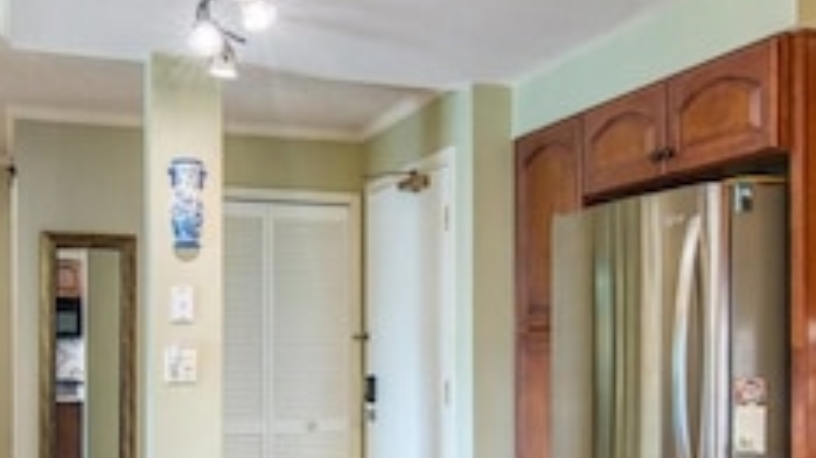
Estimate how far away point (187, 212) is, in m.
3.43
